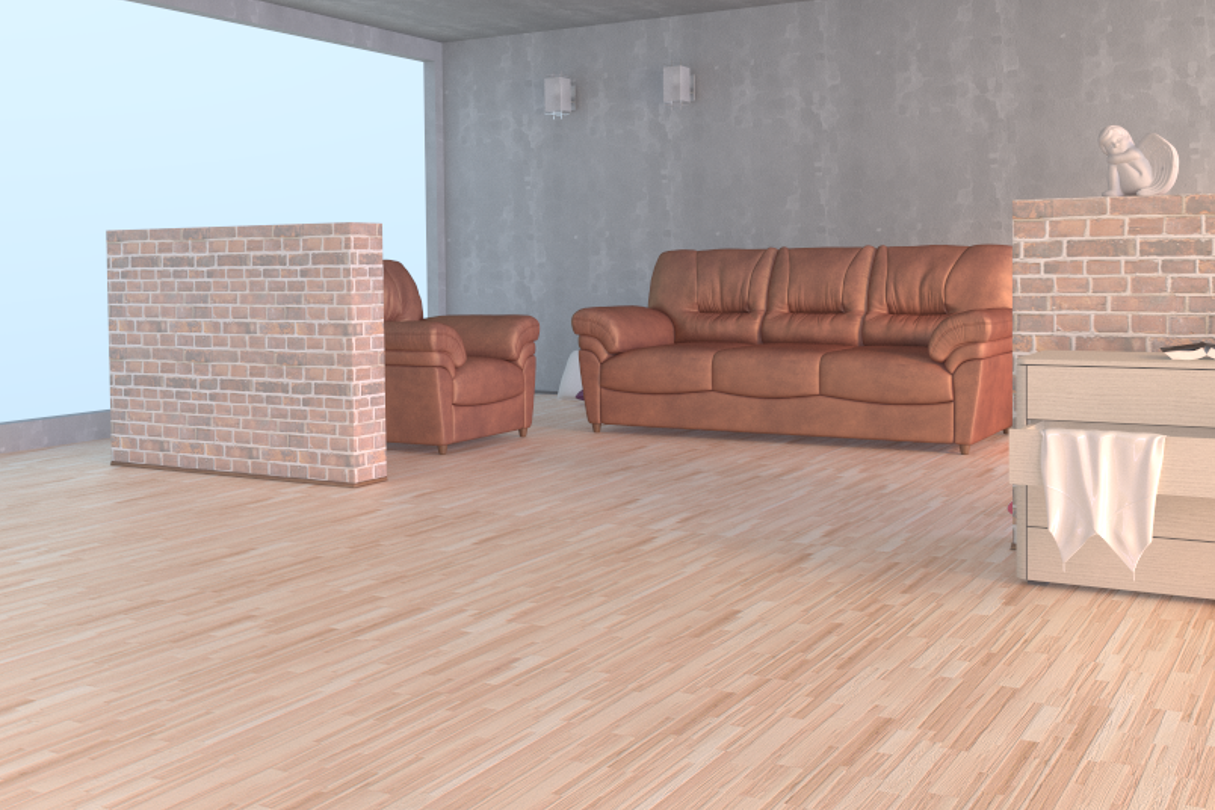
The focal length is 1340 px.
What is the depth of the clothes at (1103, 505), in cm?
330.0
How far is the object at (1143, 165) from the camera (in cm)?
393.4
